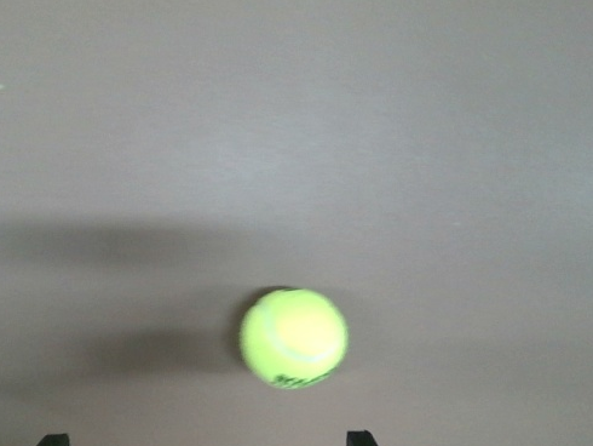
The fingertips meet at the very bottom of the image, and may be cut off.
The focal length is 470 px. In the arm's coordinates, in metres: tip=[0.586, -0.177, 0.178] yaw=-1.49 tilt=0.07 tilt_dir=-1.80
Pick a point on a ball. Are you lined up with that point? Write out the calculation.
Ball: pixel (293, 339)
Spot straight below the gripper: (206, 318)
Error right in the picture ≈ 0.055 m
Error up in the picture ≈ -0.002 m
Picture right, in the arm's axes = (cos(yaw), sin(yaw)) = (cos(-1.49), sin(-1.49)) = (0.081, -0.997)
Picture up, in the arm's axes = (-sin(yaw), cos(yaw)) = (0.997, 0.081)
Move = error right · picture right + error up · picture up = 0.055 · (0.081, -0.997) + (-0.002) · (0.997, 0.081) = (0.002, -0.055) m
Goal = tip + move = (0.586, -0.177) + (0.002, -0.055) = (0.588, -0.232) m
Length of the move = √(0.002² + (-0.055)²) = 0.055 m
Lined up (within 0.02 m)? 0.055 ≥ 0.02, so no
